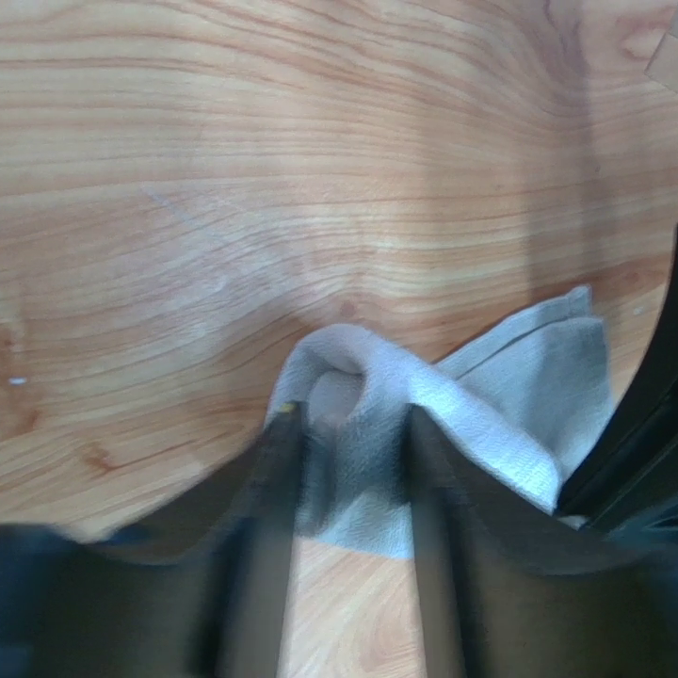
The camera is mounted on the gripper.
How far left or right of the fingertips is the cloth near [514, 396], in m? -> Right: 0.057 meters
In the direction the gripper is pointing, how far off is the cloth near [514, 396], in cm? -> 4.6 centimeters
